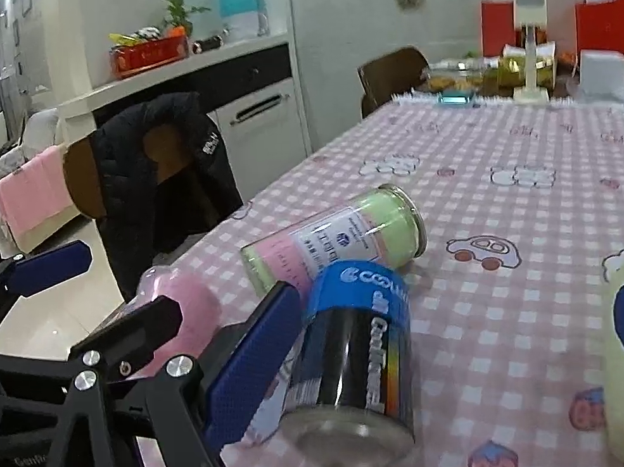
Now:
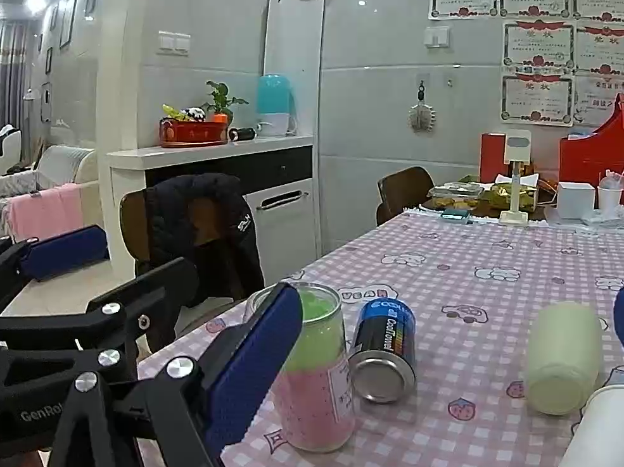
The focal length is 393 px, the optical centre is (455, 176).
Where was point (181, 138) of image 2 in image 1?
[134, 65]
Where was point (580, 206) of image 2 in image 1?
[610, 80]
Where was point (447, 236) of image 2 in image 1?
[448, 126]
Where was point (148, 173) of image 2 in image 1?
[97, 114]
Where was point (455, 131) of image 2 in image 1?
[449, 4]
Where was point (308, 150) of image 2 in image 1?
[283, 48]
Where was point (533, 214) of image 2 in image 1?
[554, 92]
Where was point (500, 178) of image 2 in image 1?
[508, 50]
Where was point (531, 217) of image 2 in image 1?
[553, 95]
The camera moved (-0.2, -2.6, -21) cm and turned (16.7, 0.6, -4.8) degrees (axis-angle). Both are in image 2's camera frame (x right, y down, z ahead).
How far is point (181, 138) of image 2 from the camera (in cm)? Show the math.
Match in image 1: (134, 65)
Lens distortion: too large to triangulate
Depth ≈ 111.6 cm
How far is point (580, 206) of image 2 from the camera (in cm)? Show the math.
Match in image 1: (610, 80)
Lens distortion: too large to triangulate
Depth ≈ 103.7 cm
